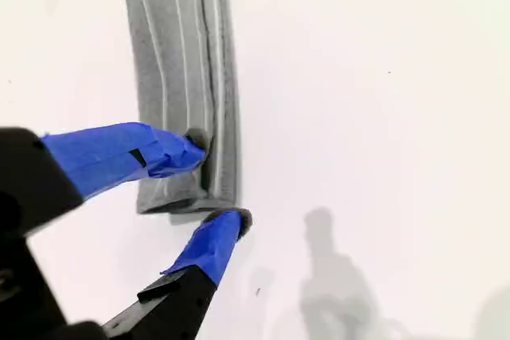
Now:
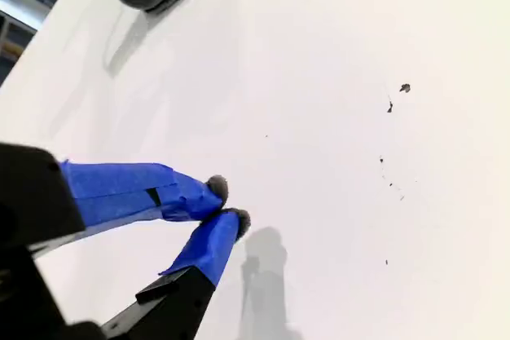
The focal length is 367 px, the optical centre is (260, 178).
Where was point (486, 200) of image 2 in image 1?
out of view
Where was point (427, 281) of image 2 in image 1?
out of view
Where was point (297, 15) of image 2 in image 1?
out of view
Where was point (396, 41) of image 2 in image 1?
out of view
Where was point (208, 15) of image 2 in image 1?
out of view
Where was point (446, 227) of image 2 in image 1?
out of view
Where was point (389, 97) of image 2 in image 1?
out of view
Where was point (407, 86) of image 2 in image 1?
out of view
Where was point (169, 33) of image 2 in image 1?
out of view
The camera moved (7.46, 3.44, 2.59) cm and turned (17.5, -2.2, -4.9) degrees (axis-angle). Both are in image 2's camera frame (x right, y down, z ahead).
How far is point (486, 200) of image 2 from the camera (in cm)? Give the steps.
Match in image 1: out of view, so can't triangulate
Depth by eye ≈ 10.7 cm
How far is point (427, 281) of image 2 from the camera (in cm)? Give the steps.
Match in image 1: out of view, so can't triangulate
Depth by eye ≈ 11.1 cm
